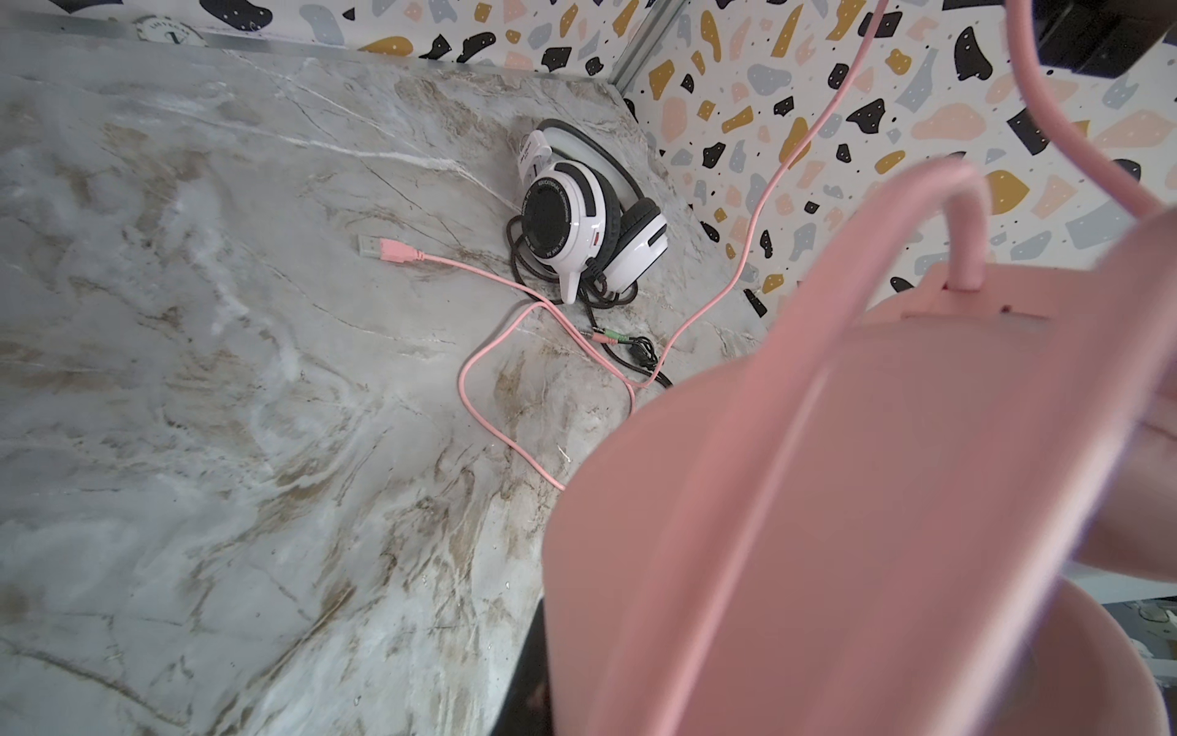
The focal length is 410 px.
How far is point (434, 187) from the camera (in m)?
0.389
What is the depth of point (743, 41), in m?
0.621
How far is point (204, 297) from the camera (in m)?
0.253
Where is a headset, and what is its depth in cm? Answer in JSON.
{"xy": [598, 243], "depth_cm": 38.0}
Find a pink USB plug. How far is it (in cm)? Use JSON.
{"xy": [382, 249], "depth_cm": 32.6}
